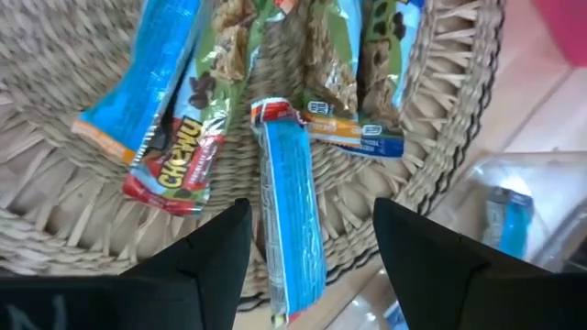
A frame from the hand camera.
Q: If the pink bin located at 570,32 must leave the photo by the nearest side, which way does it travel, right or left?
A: right
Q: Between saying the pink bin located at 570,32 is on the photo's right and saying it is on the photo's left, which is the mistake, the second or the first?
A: the second
